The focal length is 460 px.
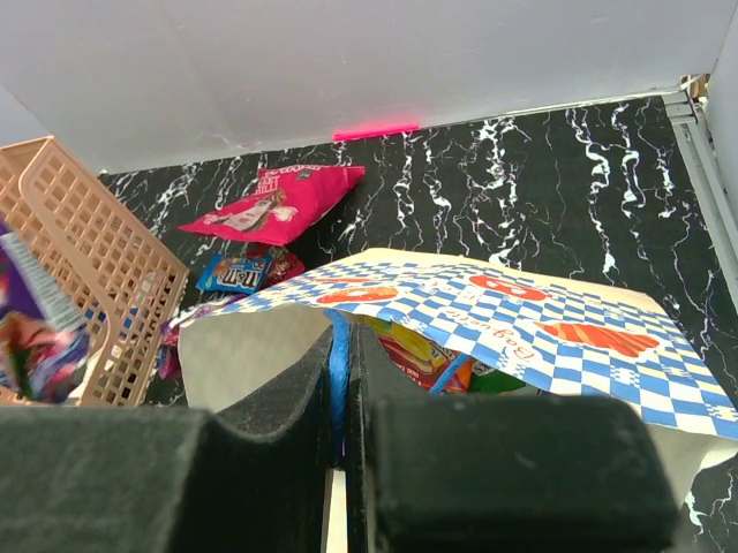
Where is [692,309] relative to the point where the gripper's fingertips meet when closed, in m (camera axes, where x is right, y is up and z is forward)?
(0.350, -0.013, 0.326)

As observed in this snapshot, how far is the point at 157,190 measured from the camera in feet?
2.917

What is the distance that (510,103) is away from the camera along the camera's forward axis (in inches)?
28.65

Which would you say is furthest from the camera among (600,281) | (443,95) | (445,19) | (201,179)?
(201,179)

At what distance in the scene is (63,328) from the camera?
0.785 feet

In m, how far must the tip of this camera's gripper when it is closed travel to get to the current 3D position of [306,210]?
0.477

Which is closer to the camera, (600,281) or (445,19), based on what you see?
(600,281)

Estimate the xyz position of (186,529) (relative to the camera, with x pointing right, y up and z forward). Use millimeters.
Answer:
(-14, -19, 34)

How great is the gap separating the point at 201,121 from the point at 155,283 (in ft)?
1.205

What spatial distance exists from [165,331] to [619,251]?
603 millimetres

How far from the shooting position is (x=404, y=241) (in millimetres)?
639

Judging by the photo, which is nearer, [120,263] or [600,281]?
[600,281]

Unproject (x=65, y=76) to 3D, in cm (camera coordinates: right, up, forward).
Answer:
(-55.7, 37.3, 81.9)

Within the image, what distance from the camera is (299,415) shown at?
7.2 centimetres

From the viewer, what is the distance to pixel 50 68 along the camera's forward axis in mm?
807

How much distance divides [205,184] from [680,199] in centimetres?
76.1

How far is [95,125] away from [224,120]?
0.931 feet

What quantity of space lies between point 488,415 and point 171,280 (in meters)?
0.729

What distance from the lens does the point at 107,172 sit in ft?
3.288

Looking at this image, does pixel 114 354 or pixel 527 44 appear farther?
pixel 527 44

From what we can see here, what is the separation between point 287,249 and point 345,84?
0.976ft

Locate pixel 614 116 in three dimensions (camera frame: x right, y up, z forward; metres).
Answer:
(0.360, 0.242, 0.662)

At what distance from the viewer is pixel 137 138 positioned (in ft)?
3.010

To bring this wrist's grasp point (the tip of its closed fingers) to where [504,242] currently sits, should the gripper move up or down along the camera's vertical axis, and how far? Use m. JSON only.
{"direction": "up", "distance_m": 0.067}

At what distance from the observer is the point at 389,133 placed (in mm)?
787

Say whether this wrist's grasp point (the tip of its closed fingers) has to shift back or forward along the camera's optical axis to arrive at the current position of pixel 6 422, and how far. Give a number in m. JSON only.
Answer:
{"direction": "back", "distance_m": 0.116}

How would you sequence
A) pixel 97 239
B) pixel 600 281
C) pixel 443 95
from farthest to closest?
pixel 443 95 → pixel 97 239 → pixel 600 281
